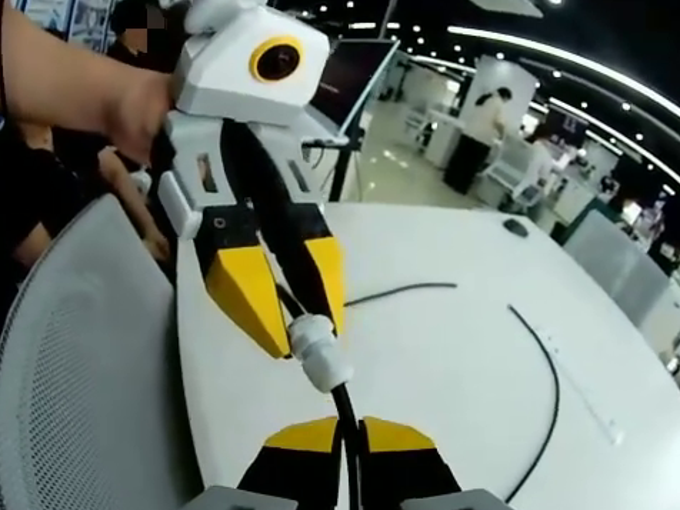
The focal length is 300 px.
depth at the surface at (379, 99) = 529.8 cm
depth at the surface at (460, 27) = 400.9 cm
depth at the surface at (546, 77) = 414.2 cm
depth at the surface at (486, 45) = 450.8 cm
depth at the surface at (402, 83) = 529.6 cm
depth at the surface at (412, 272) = 54.1 cm
